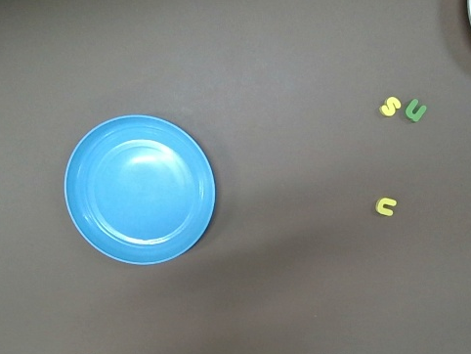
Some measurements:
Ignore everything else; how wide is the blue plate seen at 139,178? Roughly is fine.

20 cm

